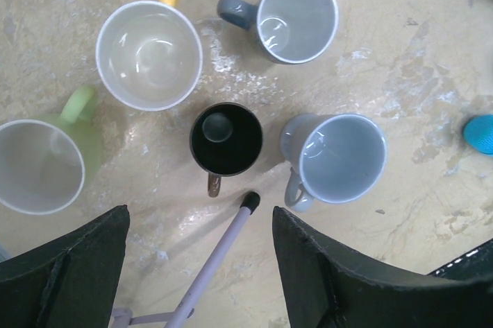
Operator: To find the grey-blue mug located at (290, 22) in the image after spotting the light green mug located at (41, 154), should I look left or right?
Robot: right
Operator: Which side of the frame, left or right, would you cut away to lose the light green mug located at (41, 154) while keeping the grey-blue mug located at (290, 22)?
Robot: left
